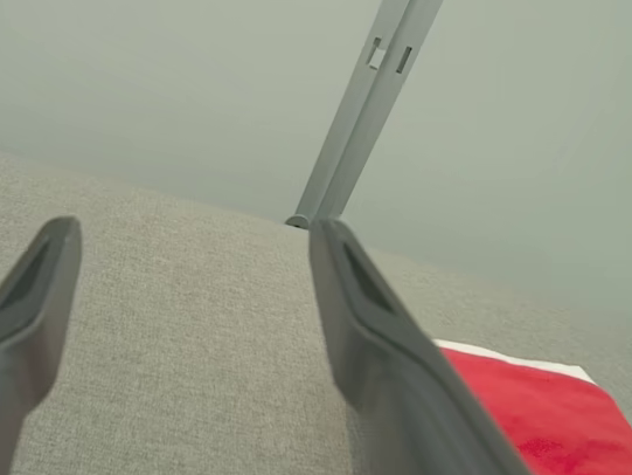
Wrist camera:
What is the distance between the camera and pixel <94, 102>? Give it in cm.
~61.7 centimeters
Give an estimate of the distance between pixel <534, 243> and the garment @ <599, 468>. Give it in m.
~0.610 meters
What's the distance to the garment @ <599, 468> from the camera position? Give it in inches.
~11.5 inches
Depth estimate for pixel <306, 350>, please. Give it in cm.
~33.4 centimeters
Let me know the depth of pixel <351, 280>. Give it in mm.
~99 millimeters
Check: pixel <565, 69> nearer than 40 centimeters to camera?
no
